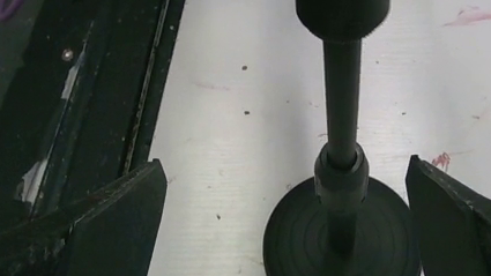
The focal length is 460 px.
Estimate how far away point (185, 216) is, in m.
0.340
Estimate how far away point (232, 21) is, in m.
0.438
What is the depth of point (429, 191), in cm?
12.6
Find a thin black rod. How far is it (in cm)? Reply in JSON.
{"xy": [342, 58], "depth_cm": 14.4}
